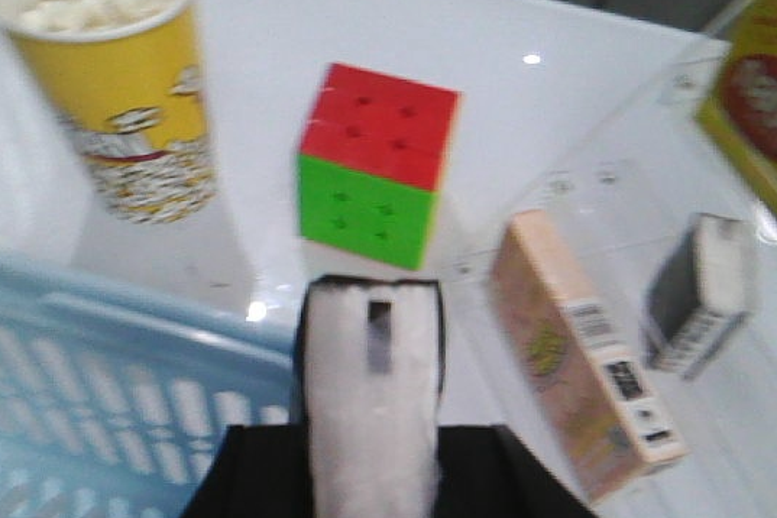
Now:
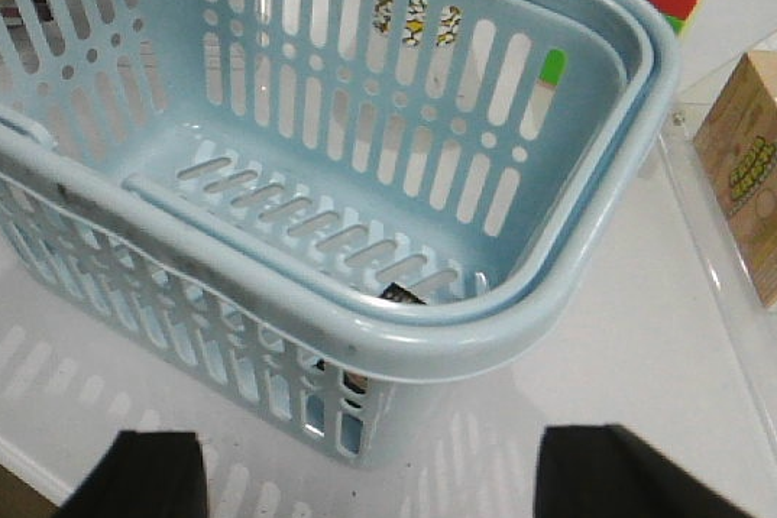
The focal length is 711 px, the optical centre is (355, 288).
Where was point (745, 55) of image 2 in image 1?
[512, 221]
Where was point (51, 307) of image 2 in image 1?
out of view
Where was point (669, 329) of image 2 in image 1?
out of view
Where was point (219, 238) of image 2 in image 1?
out of view
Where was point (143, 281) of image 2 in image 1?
out of view
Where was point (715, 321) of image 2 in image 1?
out of view
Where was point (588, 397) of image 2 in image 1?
out of view
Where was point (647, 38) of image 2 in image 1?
hidden
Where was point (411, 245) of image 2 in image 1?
out of view
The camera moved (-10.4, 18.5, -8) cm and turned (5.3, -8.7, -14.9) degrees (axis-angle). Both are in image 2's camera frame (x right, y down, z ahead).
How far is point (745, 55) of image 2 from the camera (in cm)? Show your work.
Match in image 1: (512, 221)
Lens distortion: small
Corrected for the turn = (512, 221) rotated by (-5.3, 8.7, 14.9) degrees = (633, 344)
Shift in y = 344 - 55 = 289 px
Pixels from centre = 344 - 288 = 56 px
Depth = (focal length * move down - pixels from centre * move ahead) / shift = (711 * 18.5 - 56 * (-8)) / 289 = (13153.5 - (-448)) / 289 = 13601.5 / 289 = 47.1 cm
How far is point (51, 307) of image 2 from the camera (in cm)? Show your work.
Match in image 1: out of view, so can't triangulate
Depth ≈ 42.0 cm
